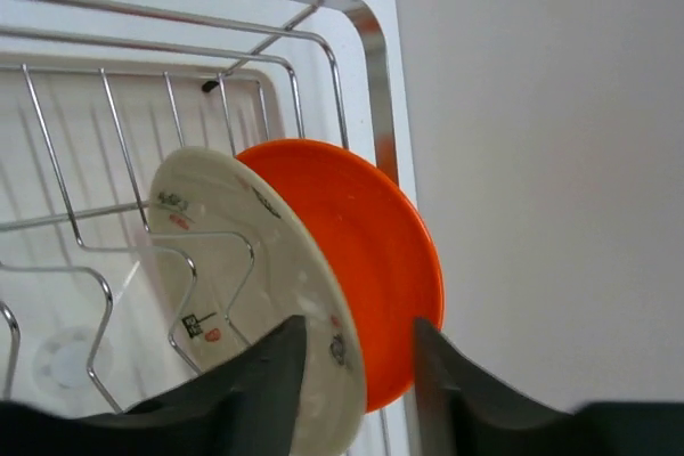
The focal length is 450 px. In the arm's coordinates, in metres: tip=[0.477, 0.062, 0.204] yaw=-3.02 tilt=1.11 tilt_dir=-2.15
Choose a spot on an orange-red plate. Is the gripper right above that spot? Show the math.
Orange-red plate: pixel (371, 245)
Spot straight below the gripper: (319, 320)
Gap right in the picture ≈ 0.056 m
Gap up in the picture ≈ 0.023 m
Picture right, in the arm's axes = (cos(yaw), sin(yaw)) = (cos(-3.02), sin(-3.02)) = (-0.993, -0.121)
Picture up, in the arm's axes = (-sin(yaw), cos(yaw)) = (0.121, -0.993)
Move = gap right * picture right + gap up * picture up = 0.056 * (-0.993, -0.121) + 0.023 * (0.121, -0.993) = (-0.053, -0.030) m
Goal = tip + move = (0.477, 0.062) + (-0.053, -0.030) = (0.424, 0.032) m
Length of the move = sqrt((-0.053)^2 + (-0.030)^2) = 0.061 m
Lined up (within 0.02 m)? 0.061 >= 0.02, so no
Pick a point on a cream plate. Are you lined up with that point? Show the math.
Cream plate: pixel (228, 268)
Spot straight below the gripper: (319, 320)
Gap right in the picture ≈ 0.003 m
Gap up in the picture ≈ 0.015 m
Picture right, in the arm's axes = (cos(yaw), sin(yaw)) = (cos(-3.02), sin(-3.02)) = (-0.993, -0.121)
Picture up, in the arm's axes = (-sin(yaw), cos(yaw)) = (0.121, -0.993)
Move = gap right * picture right + gap up * picture up = 0.003 * (-0.993, -0.121) + 0.015 * (0.121, -0.993) = (-0.001, -0.015) m
Goal = tip + move = (0.477, 0.062) + (-0.001, -0.015) = (0.476, 0.047) m
Length of the move = sqrt((-0.001)^2 + (-0.015)^2) = 0.015 m
Lined up (within 0.02 m)? 0.015 < 0.02, so yes
